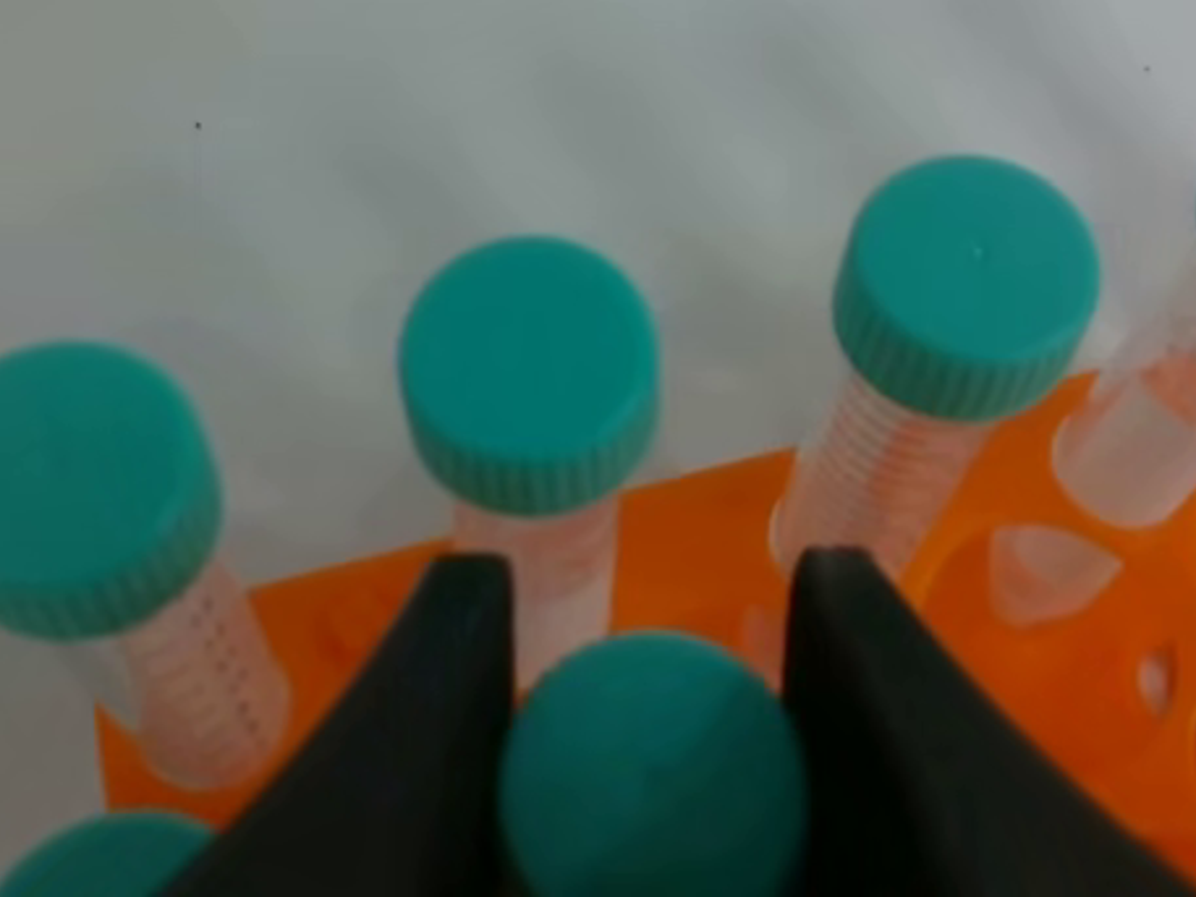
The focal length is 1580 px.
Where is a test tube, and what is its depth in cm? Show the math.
Pixel: (650, 778)
Opposite edges: (501, 764), (799, 764)
Apparent span = 799 - 501 = 298 px
Real span ≈ 1.9 cm
Depth = focal length · real span / apparent span = 1580 · 1.9 / 298 = 10.1 cm
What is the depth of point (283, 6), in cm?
28.4
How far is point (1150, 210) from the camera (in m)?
0.27
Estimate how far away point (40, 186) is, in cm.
26.1
